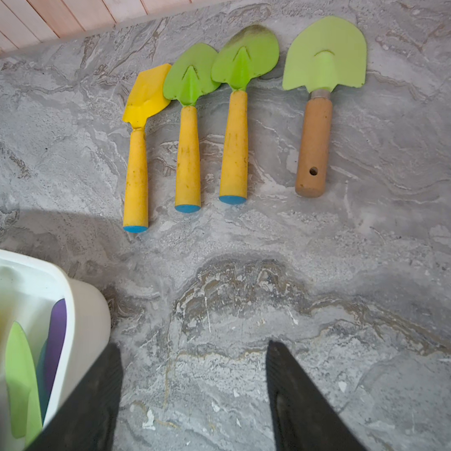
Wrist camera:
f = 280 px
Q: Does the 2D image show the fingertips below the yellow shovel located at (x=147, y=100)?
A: Yes.
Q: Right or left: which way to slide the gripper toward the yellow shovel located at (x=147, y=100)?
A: left
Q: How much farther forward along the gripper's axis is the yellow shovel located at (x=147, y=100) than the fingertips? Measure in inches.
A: 10.4 in in the pointing direction.
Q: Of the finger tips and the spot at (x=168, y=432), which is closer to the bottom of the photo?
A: The spot at (x=168, y=432) is closer to the bottom edge than the finger tips.
